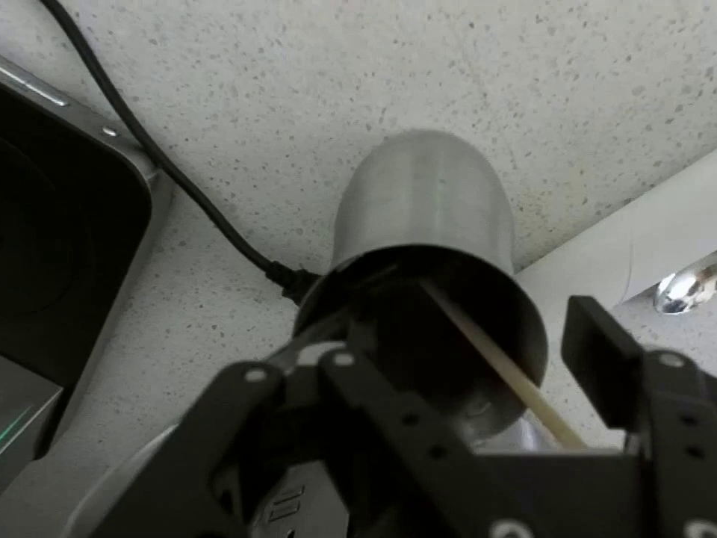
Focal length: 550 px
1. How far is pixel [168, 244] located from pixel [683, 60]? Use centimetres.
Around 30.4 centimetres.
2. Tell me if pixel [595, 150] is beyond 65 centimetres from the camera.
No.
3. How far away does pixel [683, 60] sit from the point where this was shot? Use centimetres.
Around 26.8 centimetres.
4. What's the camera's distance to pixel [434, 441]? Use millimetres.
Around 89 millimetres.
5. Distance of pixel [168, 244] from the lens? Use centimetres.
Around 34.8 centimetres.
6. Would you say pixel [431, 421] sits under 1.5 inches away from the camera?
No.
